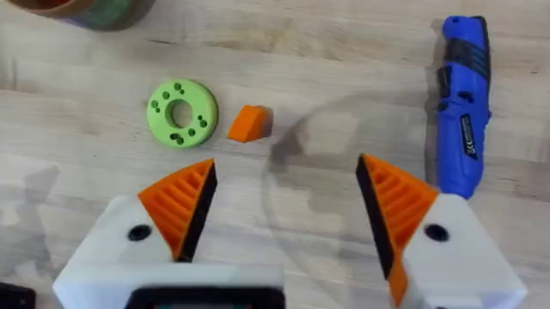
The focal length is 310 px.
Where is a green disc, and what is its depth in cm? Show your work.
Pixel: (180, 90)
Opposite edges: (147, 114), (216, 114)
Span in the image = 216 - 147 = 69 px
True span ≈ 9.1 cm
Distance from the camera = focal length · true span / span in the image = 310 · 9.1 / 69 = 40.9 cm
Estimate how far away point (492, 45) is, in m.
0.372
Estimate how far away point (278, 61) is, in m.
0.402
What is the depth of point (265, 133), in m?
0.409
